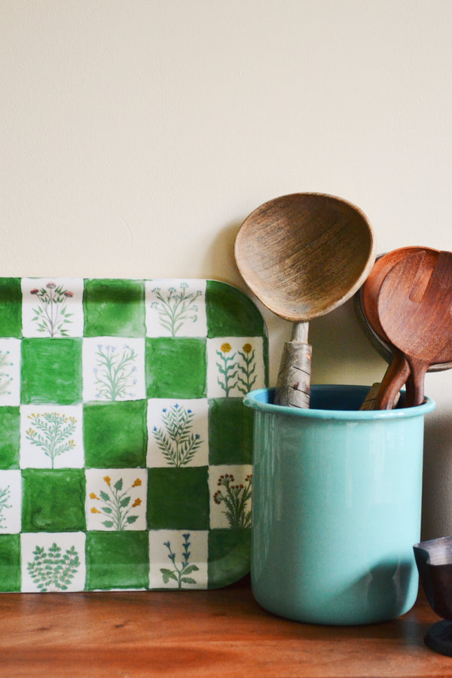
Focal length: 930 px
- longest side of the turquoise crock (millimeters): 178
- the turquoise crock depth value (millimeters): 696
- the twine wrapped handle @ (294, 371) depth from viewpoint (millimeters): 740
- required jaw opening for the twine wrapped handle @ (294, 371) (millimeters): 25
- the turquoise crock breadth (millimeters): 126
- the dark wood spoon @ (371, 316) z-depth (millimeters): 755
